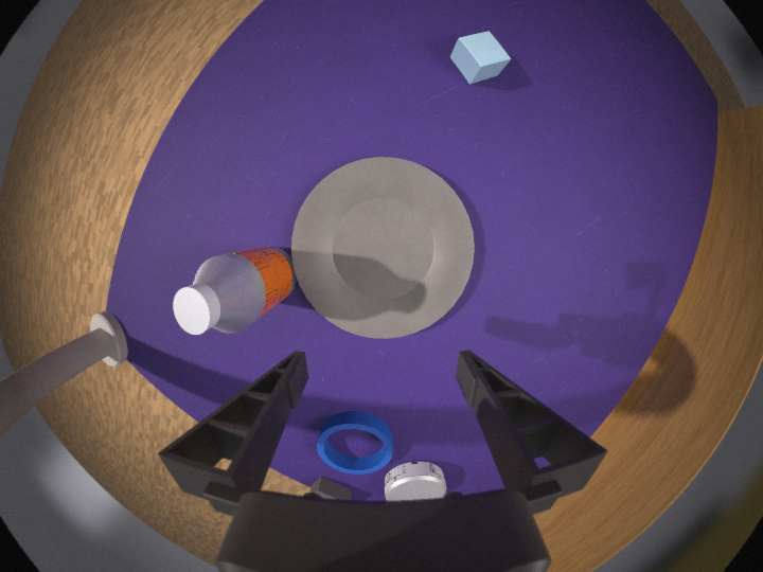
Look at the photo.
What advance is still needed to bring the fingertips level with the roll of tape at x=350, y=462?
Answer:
I'd say 11.5 cm.
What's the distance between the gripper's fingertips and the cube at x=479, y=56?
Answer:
It's 28.4 cm.
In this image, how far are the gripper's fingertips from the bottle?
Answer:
10.6 cm from the fingertips.
